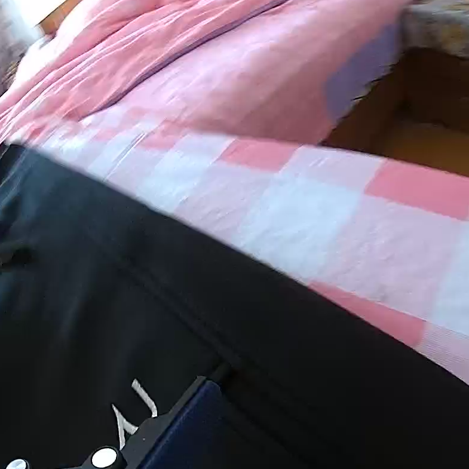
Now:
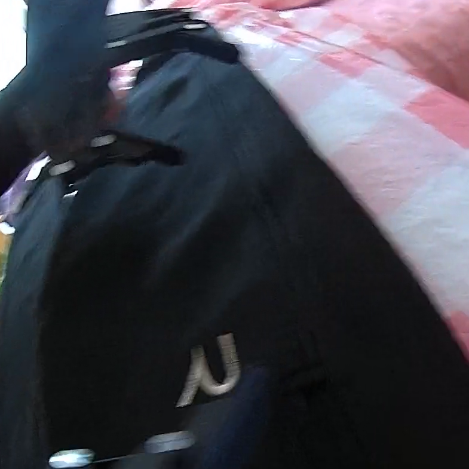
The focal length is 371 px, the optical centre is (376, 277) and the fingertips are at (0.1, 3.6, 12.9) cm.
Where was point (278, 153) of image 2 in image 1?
[129, 224]
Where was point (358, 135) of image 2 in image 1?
[189, 191]
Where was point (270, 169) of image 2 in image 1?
[126, 238]
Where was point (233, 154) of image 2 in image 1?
[89, 238]
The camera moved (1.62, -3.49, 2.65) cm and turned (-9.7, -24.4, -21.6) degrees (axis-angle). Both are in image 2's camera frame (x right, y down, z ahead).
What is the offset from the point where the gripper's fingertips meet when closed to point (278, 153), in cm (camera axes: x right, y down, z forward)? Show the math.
Same point in image 1: (129, 224)
Lens distortion: too large to triangulate
Depth by eye ≈ 19.1 cm
Right of the camera ≈ -5.4 cm
Down from the camera ≈ -6.8 cm
Offset = (right, down, depth) - fingertips = (-5.4, -6.8, 19.1) - (0.1, 3.6, 12.9) = (-5.5, -10.4, 6.2) cm
Would closing now pinch that exact spot? no
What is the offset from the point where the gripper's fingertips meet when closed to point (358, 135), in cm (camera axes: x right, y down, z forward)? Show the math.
Same point in image 1: (189, 191)
Lens distortion: too large to triangulate
Depth by eye ≈ 19.0 cm
Right of the camera ≈ -1.0 cm
Down from the camera ≈ -7.7 cm
Offset = (right, down, depth) - fingertips = (-1.0, -7.7, 19.0) - (0.1, 3.6, 12.9) = (-1.1, -11.3, 6.1) cm
Would closing now pinch that exact spot? no
